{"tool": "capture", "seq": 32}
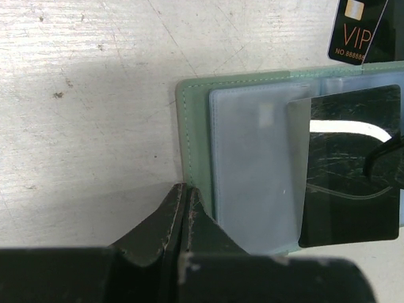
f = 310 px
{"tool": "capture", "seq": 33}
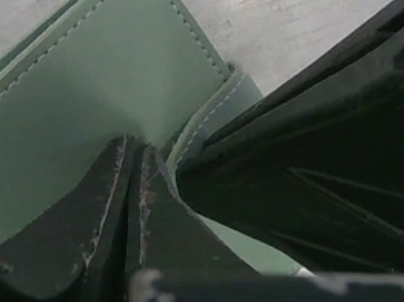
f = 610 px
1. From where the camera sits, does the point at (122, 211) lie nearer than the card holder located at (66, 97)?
yes
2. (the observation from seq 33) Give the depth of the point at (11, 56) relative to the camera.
Somewhere near 14.1 centimetres.
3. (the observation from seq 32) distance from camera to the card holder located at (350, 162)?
Close to 15.5 centimetres.
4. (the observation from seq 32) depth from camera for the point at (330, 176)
The camera is 15.8 centimetres from the point at (330, 176).
